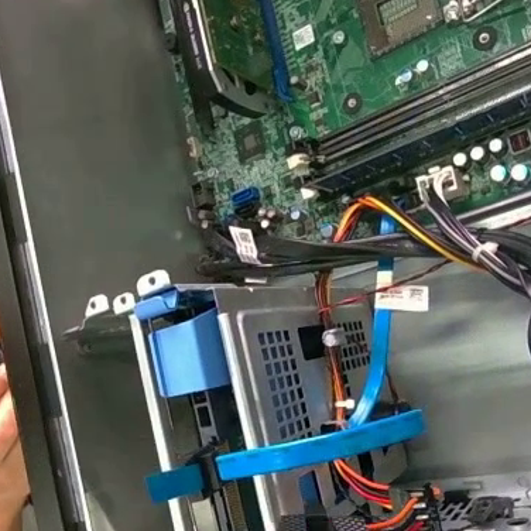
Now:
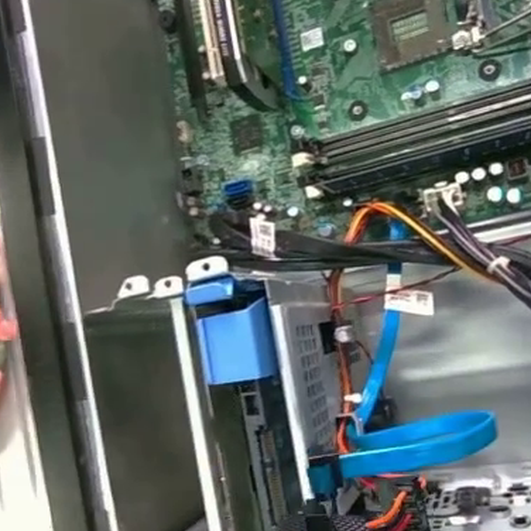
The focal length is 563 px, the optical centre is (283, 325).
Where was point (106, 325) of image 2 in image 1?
[97, 343]
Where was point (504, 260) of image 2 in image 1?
[492, 245]
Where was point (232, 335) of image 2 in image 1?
[180, 346]
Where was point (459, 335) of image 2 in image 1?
[480, 330]
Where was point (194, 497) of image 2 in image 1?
hidden
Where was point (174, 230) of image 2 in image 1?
[188, 244]
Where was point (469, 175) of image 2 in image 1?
[467, 156]
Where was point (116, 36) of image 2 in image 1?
[111, 65]
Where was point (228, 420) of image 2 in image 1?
[186, 432]
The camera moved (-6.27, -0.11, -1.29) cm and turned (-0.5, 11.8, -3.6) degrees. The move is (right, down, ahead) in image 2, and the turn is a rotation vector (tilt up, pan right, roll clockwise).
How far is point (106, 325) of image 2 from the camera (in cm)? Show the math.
Same point in image 1: (97, 343)
Lens distortion: small
Without the rotation = (97, 343) rotated by (0.5, -11.8, 3.6) degrees = (-44, 323)
Disparity in x = -44 − 106 = -150 px
Pixels from centre = -44 − 283 = -327 px
Depth = (focal length × move right − pixels from centre × move ahead) ÷ disparity = (563 × (-6.27) − (-327) × (-1.29)) ÷ (-150) = (-3530.01 − 421.83) ÷ (-150) = -3951.84 ÷ (-150) = 26.3 cm
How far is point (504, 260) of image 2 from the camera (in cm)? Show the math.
Same point in image 1: (492, 245)
Lens distortion: small
Without the rotation = (492, 245) rotated by (0.5, -11.8, 3.6) degrees = (372, 253)
Disparity in x = 372 − 504 = -132 px
Pixels from centre = 372 − 283 = 89 px
Depth = (focal length × move right − pixels from centre × move ahead) ÷ disparity = (563 × (-6.27) − 89 × (-1.29)) ÷ (-132) = (-3530.01 − (-114.81)) ÷ (-132) = -3415.2 ÷ (-132) = 25.9 cm
